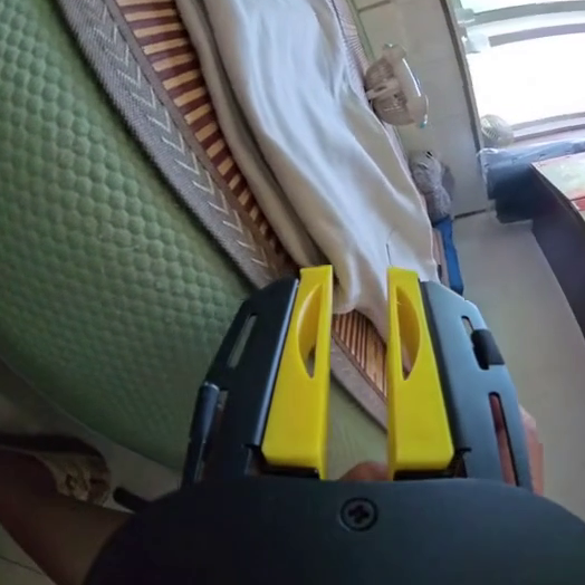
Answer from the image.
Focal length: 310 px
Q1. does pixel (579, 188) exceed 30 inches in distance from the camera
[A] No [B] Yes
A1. B

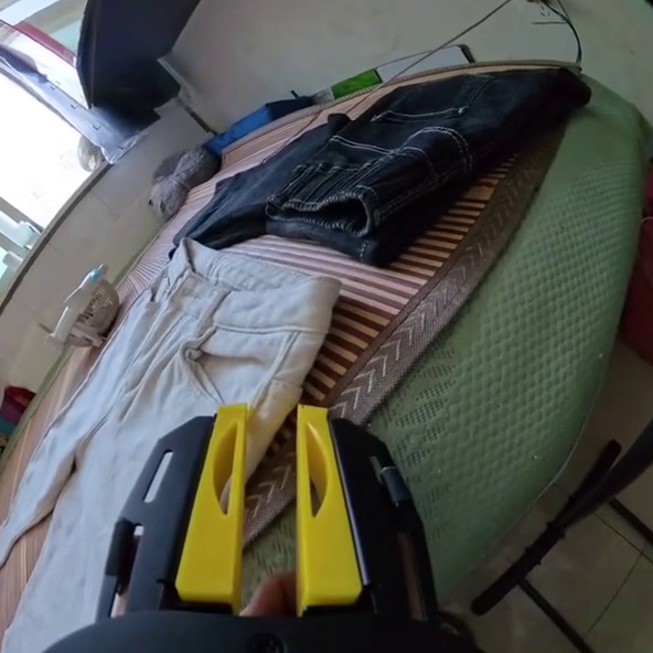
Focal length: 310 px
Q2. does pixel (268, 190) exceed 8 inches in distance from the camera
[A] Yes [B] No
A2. A

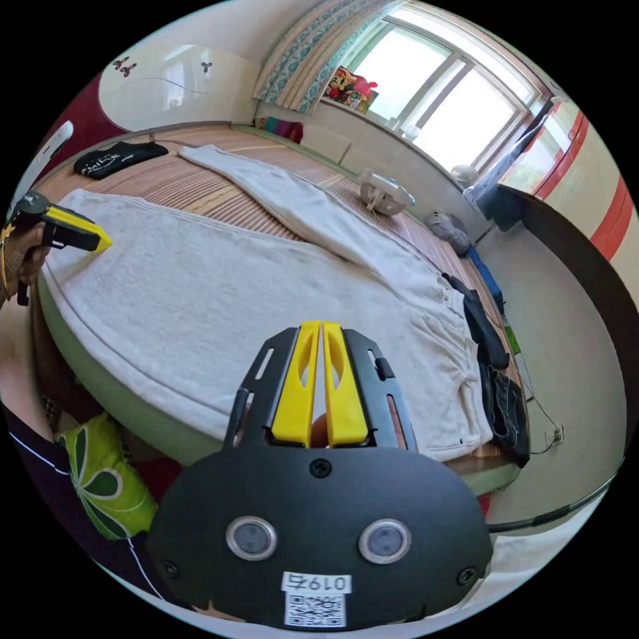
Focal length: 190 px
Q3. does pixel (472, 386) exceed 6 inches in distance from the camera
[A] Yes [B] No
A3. A

